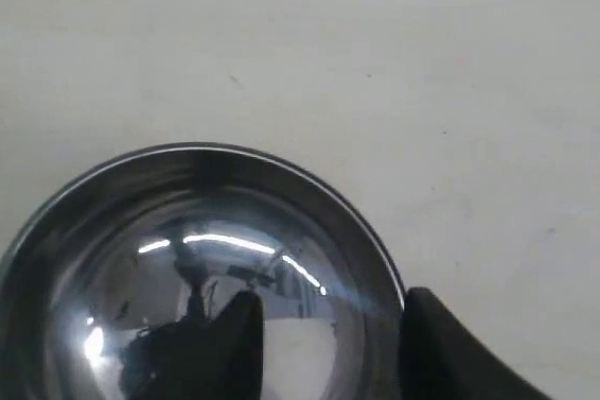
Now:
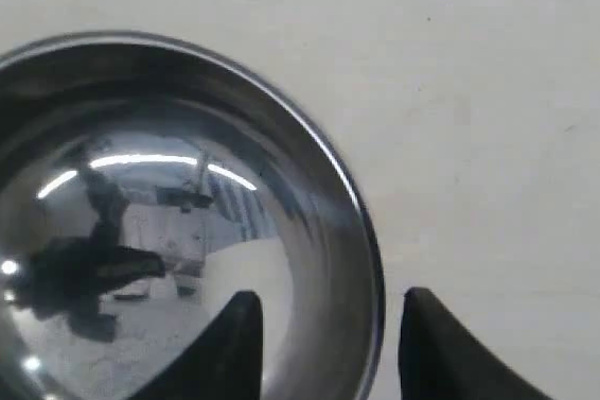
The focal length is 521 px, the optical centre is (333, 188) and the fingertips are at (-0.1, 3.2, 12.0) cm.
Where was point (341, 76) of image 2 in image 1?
[371, 169]
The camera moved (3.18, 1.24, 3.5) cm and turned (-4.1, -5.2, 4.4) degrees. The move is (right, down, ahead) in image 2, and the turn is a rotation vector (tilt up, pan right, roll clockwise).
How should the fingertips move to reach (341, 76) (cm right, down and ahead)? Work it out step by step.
In image 1: (371, 169)
Lens distortion: small
Without the rotation = (371, 169) rotated by (4.1, 5.2, -4.4) degrees = (416, 126)
Disparity in x = 416 - 341 = 75 px
Pixels from centre = 416 - 333 = 83 px
Depth = (focal length · move right - pixels from centre · move ahead) / disparity = (521 · 3.18 - 83 · 3.5) / 75 = (1656.78 - 290.5) / 75 = 1366.28 / 75 = 18.2 cm
Right of the camera = (x - centre x) · depth / focal length = (341 - 333) · 18.2 / 521 = 0.3 cm
Down from the camera = (y - centre y) · depth / focal length = (76 - 188) · 18.2 / 521 = -3.9 cm
Offset = (right, down, depth) - fingertips = (0.3, -3.9, 18.2) - (-0.1, 3.2, 12.0) = (0.4, -7.1, 6.2) cm
Between the fingers? no
